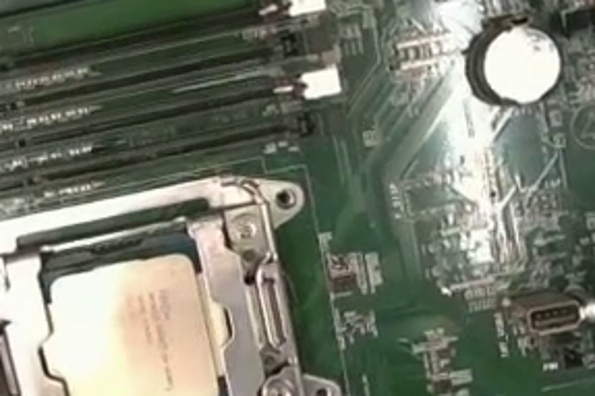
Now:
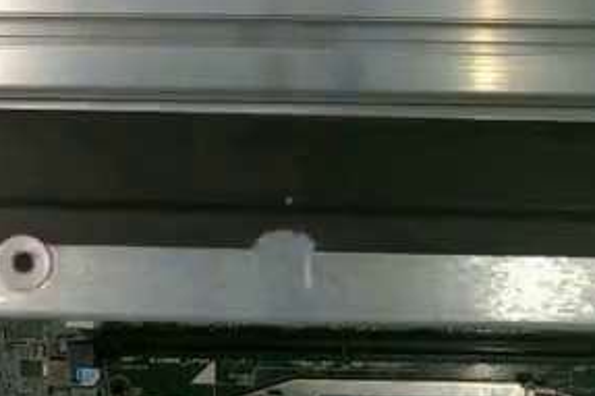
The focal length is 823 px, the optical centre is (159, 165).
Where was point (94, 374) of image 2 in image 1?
out of view
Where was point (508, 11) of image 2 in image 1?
out of view
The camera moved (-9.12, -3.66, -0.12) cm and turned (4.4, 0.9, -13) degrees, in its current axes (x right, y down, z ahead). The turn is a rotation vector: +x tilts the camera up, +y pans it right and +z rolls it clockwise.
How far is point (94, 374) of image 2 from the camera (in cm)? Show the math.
In image 1: out of view, so can't triangulate
Depth: about 21.7 cm
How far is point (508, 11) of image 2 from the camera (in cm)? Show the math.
In image 1: out of view, so can't triangulate
Depth: about 24.4 cm
